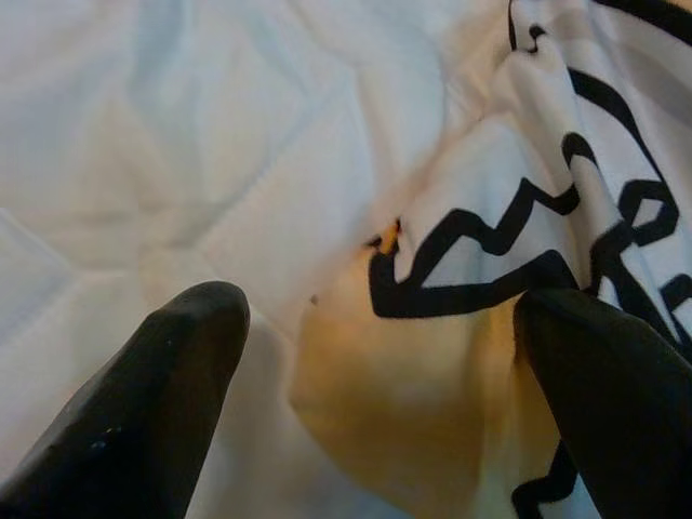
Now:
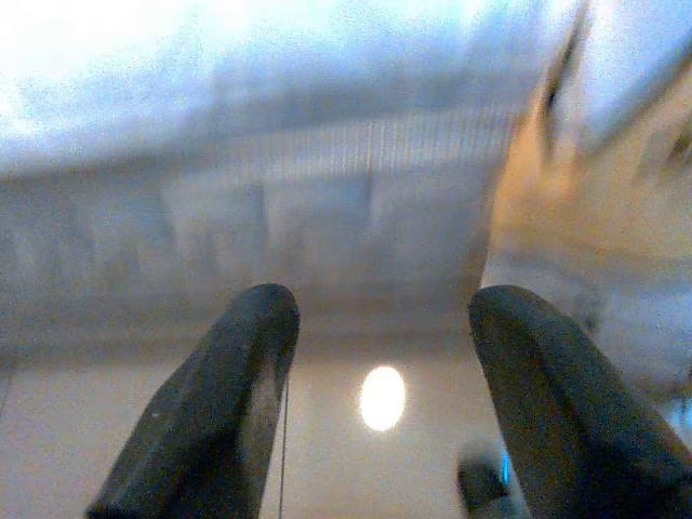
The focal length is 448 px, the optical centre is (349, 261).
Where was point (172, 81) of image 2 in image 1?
out of view
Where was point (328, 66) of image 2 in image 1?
out of view
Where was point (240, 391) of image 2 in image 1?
on the gripper
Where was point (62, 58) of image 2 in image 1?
out of view
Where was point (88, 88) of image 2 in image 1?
out of view
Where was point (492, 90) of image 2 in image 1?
out of view
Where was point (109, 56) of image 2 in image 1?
out of view
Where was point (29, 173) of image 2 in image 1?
out of view
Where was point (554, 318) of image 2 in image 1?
on the gripper
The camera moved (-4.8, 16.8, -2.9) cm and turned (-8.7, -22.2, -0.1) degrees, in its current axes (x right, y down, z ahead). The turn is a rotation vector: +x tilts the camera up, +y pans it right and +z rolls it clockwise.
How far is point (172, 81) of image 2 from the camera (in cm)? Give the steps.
Match in image 1: out of view, so can't triangulate
Depth ~ 19.5 cm
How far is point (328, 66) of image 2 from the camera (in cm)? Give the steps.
Match in image 1: out of view, so can't triangulate
Depth ~ 19.0 cm
